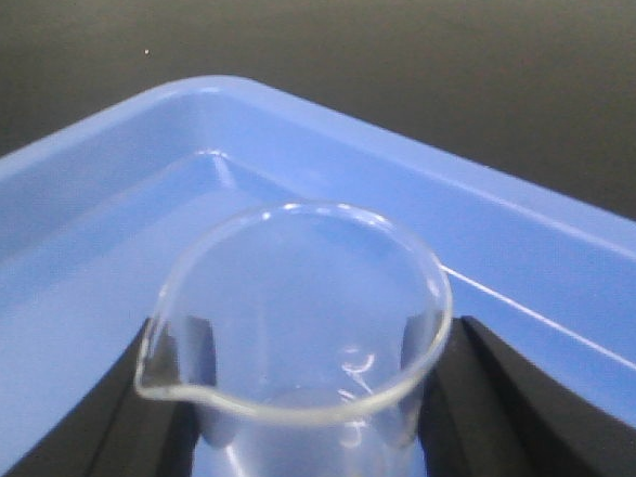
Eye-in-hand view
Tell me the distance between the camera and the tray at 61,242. Approx. 8.5in
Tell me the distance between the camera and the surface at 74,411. Approx. 3.2in
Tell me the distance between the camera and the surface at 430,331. Approx. 4.0in
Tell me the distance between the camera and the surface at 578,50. Approx. 13.7in
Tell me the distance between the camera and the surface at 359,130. Approx. 8.5in
